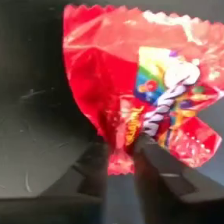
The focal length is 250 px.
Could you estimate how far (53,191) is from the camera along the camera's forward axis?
61 millimetres

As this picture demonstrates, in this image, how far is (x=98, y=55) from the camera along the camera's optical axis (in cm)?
7.8

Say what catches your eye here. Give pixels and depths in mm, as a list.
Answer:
- red candy (157, 93): 85 mm

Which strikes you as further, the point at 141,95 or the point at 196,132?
the point at 196,132

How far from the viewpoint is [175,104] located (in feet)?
0.298

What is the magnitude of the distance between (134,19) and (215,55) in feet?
0.091

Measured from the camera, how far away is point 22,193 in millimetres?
115

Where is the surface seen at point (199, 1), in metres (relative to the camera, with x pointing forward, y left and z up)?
(0.101, -0.034, 0.043)

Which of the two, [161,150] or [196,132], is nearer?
[161,150]

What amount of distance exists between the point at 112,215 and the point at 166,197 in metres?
0.069

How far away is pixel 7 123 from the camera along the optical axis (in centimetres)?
10.2

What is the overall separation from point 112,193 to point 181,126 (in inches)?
1.94

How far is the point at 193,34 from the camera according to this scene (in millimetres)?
80

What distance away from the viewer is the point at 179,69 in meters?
0.082

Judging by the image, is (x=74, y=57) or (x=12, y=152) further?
(x=12, y=152)

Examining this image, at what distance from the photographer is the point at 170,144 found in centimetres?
10.7

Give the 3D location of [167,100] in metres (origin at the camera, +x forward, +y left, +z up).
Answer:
(0.088, -0.019, 0.004)

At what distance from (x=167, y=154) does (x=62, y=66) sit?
51 mm
